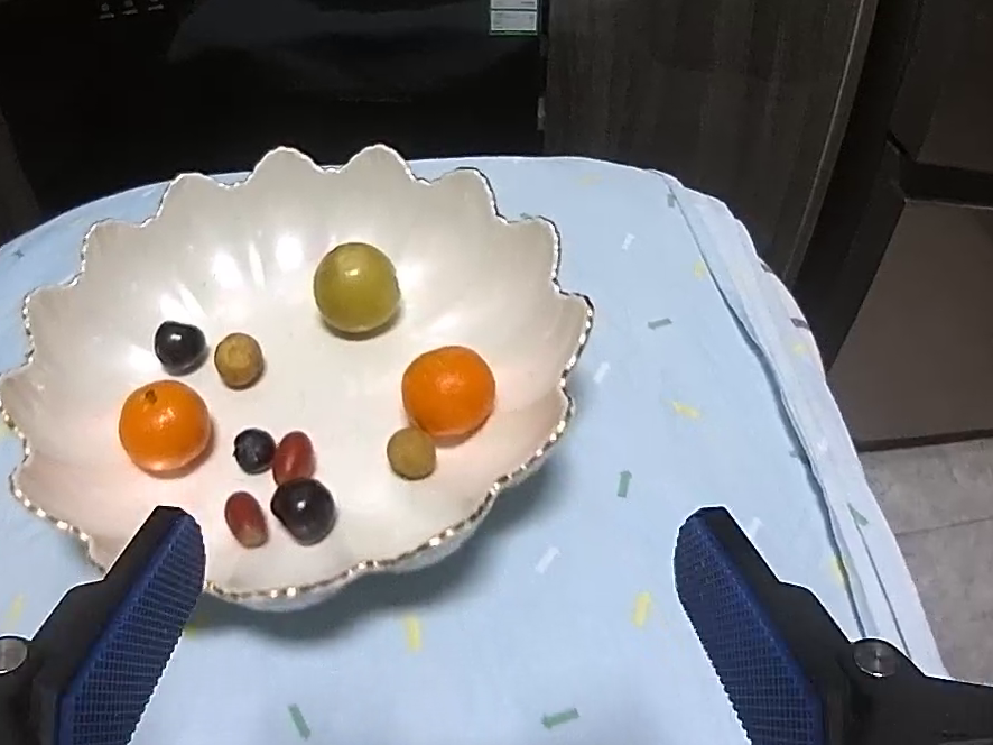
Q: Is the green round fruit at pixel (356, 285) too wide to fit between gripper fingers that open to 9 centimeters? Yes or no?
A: no
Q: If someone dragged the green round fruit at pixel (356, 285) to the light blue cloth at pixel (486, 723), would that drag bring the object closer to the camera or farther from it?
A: closer
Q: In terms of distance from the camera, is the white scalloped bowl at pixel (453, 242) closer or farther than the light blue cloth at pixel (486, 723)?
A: farther
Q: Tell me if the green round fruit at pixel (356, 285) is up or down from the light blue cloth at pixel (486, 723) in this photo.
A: up
